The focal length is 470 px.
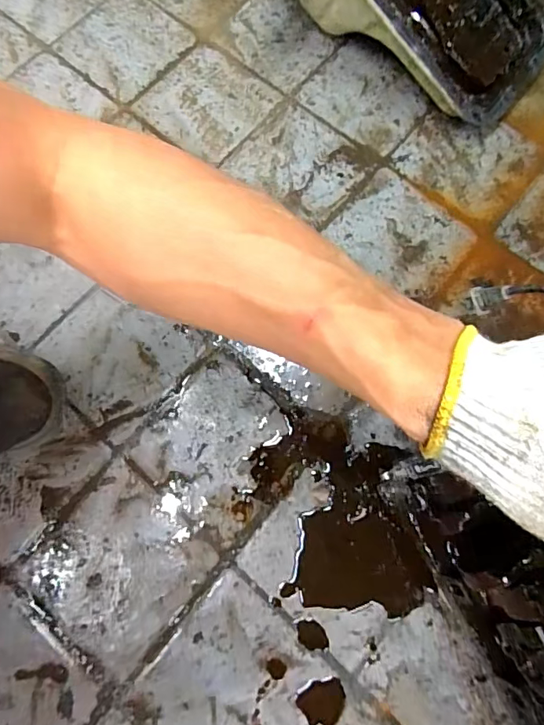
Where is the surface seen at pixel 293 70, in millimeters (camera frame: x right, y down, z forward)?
(29, -395, 588)

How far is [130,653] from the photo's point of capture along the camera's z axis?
469 mm

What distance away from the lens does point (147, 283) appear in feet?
0.789

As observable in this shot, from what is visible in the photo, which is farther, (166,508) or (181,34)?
(181,34)

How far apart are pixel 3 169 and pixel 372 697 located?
0.518m

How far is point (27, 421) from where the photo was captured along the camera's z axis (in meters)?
0.472

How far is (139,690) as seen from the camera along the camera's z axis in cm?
46.6

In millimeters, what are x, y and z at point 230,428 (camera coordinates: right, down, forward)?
(-46, 66, 509)

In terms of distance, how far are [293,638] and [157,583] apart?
0.459 ft

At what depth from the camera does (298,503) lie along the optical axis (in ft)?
1.628

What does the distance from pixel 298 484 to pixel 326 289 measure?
0.322 m

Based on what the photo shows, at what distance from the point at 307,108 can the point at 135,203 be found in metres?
0.455

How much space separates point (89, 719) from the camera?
46.0 cm

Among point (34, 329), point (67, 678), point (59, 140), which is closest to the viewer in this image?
point (59, 140)

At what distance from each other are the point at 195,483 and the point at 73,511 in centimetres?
12.6

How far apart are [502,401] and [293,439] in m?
0.323

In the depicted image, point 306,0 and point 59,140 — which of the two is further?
point 306,0

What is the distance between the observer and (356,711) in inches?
18.40

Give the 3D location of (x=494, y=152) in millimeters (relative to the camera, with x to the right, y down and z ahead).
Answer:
(280, -269, 576)

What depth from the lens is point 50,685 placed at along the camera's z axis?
46.3 centimetres

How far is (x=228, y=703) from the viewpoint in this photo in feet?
1.530

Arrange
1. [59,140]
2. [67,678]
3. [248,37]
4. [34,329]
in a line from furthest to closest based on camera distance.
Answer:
1. [248,37]
2. [34,329]
3. [67,678]
4. [59,140]
